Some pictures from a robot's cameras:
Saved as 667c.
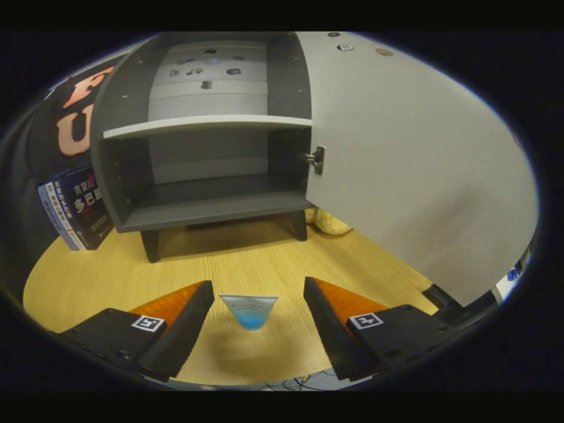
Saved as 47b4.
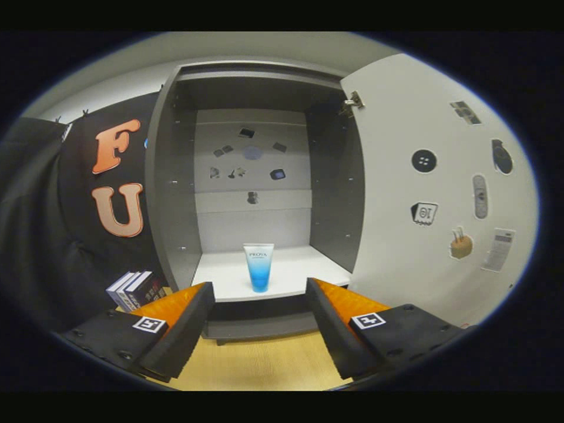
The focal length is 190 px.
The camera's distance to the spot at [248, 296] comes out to 32 cm.
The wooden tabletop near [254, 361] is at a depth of 33 cm.
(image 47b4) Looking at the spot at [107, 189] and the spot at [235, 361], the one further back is the spot at [107, 189].
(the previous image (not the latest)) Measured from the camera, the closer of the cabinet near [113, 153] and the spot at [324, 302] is the spot at [324, 302].
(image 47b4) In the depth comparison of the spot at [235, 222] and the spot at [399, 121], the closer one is the spot at [399, 121].
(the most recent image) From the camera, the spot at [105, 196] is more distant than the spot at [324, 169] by 11 cm.
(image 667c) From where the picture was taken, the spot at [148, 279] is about 27 cm away.
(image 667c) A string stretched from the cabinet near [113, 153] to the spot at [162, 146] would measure 23 cm.
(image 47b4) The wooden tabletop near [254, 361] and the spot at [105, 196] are 99 cm apart.
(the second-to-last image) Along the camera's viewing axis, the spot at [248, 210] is 34 cm out.
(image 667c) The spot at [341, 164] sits 29 cm from the camera.
